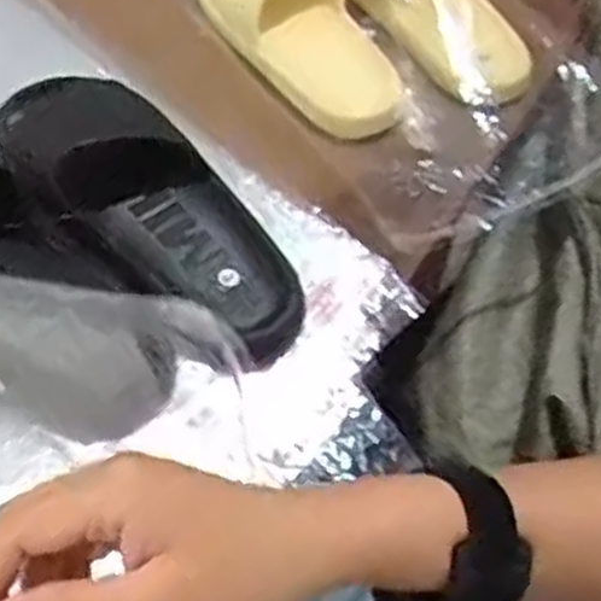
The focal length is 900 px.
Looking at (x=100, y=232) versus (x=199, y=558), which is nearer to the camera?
(x=199, y=558)

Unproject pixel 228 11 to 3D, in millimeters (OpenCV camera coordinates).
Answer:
(-58, -234, 720)

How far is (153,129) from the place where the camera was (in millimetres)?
610

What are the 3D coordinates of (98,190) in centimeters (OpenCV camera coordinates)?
(-13.1, -7.1, 57.7)

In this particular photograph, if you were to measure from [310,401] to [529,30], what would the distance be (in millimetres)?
352

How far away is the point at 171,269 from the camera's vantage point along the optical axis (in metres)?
0.58

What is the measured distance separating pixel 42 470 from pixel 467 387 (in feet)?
1.12

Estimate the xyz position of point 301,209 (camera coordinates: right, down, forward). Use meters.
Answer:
(0.000, -0.062, 0.617)

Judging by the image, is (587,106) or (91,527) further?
(587,106)

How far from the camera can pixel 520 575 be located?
1.163 ft

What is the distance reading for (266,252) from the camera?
58.2cm

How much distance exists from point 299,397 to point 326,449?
35mm

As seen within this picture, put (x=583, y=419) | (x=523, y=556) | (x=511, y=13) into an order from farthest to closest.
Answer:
(x=511, y=13) > (x=583, y=419) > (x=523, y=556)

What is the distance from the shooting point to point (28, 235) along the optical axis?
57.2 cm

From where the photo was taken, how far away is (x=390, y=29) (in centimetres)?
71.9

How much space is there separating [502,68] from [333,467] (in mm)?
353

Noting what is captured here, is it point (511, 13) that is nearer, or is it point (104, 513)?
point (104, 513)

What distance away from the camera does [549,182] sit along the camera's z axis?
707 millimetres

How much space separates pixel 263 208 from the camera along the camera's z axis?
2.004 feet

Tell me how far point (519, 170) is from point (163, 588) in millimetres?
499

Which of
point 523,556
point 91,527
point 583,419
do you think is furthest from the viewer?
point 583,419

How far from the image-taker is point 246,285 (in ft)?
1.88

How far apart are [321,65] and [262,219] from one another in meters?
0.15
